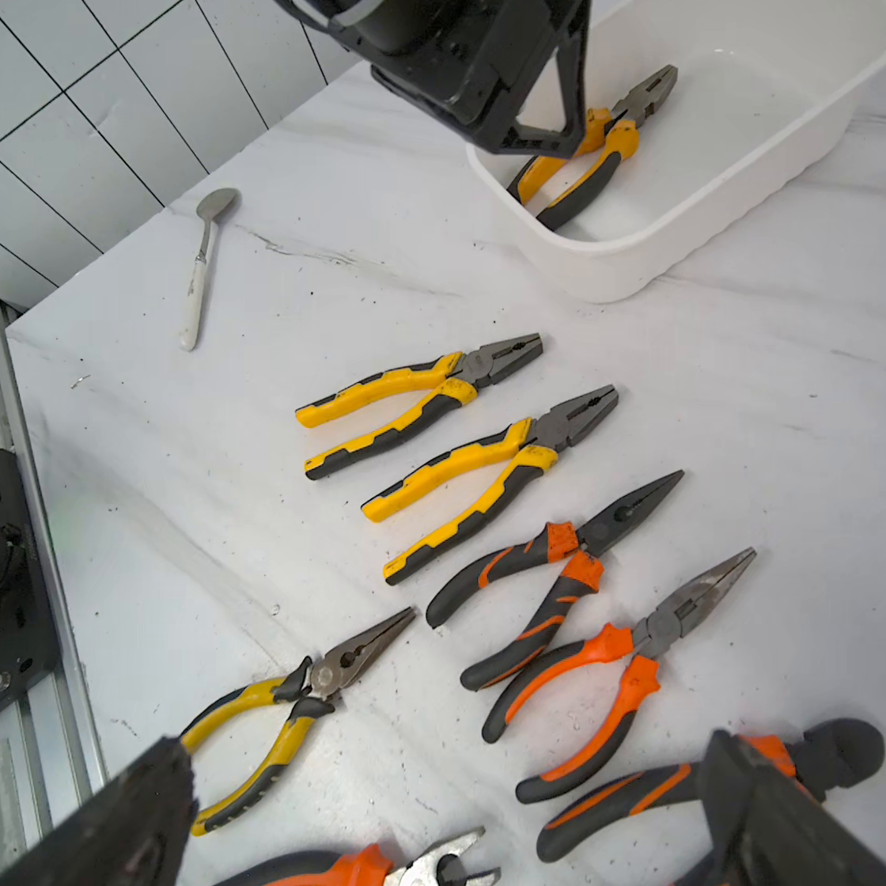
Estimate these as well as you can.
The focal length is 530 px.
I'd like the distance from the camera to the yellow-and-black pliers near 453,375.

35.7 centimetres.

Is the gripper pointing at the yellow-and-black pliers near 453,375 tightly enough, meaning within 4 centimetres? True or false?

True.

